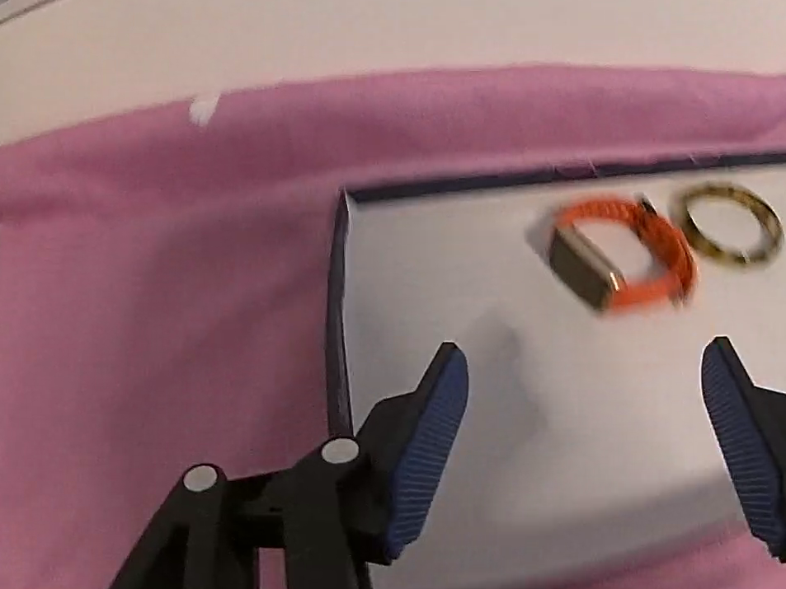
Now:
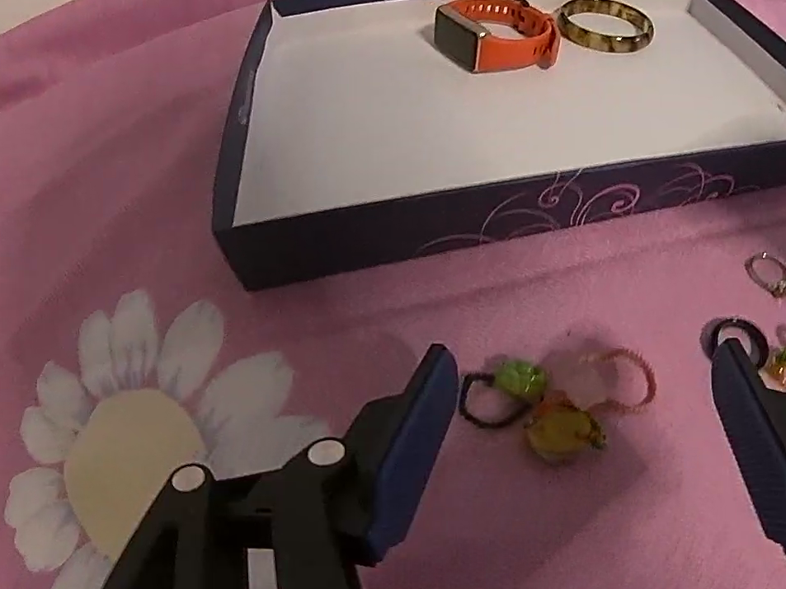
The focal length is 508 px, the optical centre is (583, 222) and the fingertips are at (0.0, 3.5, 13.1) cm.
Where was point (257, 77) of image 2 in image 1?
[345, 314]
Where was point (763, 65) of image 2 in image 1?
out of view
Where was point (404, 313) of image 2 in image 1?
out of view
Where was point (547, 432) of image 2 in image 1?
out of view
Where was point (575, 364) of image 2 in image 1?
out of view
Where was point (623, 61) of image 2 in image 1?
[754, 278]
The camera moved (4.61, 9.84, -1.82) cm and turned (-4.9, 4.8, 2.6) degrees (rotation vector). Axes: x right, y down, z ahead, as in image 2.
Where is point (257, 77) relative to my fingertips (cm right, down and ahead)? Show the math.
In image 1: (345, 314)
Lens distortion: too large to triangulate
Depth by eye ~ 20.5 cm
Right of the camera ~ -16.0 cm
Down from the camera ~ -7.2 cm
From the fingertips = (right, down, depth) - fingertips = (-16.0, -7.2, 20.5) - (0.0, 3.5, 13.1) = (-16.0, -10.7, 7.4) cm
Between the fingers? no
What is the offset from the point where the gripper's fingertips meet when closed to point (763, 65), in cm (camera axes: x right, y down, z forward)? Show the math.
In image 1: out of view, so can't triangulate
Depth by eye ~ 30.0 cm
Right of the camera ~ 11.5 cm
Down from the camera ~ -10.1 cm
From the fingertips = (right, down, depth) - fingertips = (11.5, -10.1, 30.0) - (0.0, 3.5, 13.1) = (11.5, -13.6, 16.9) cm
Between the fingers? no
